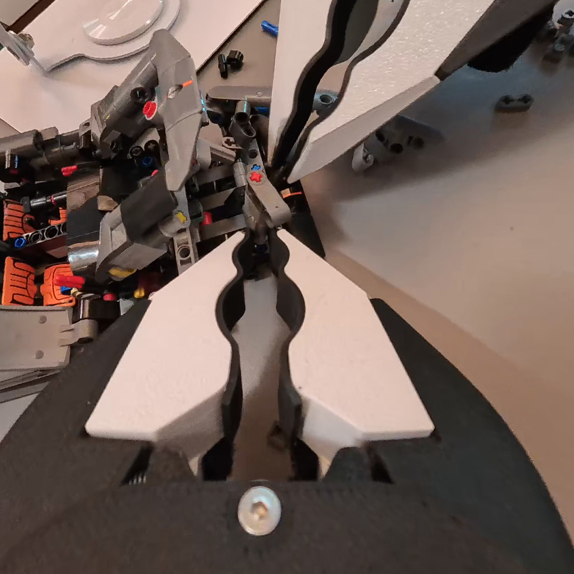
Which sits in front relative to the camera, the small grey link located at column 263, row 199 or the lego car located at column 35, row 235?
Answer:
The small grey link
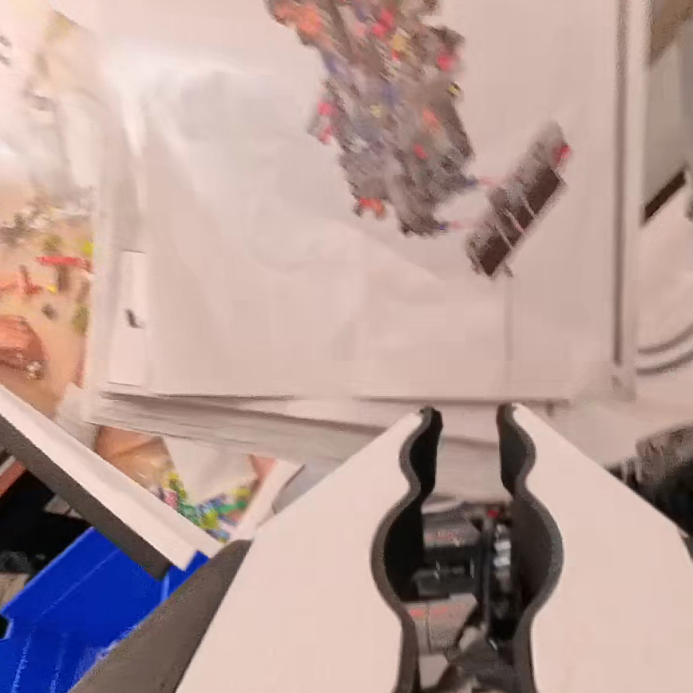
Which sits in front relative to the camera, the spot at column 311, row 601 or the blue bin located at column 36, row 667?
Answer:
The spot at column 311, row 601
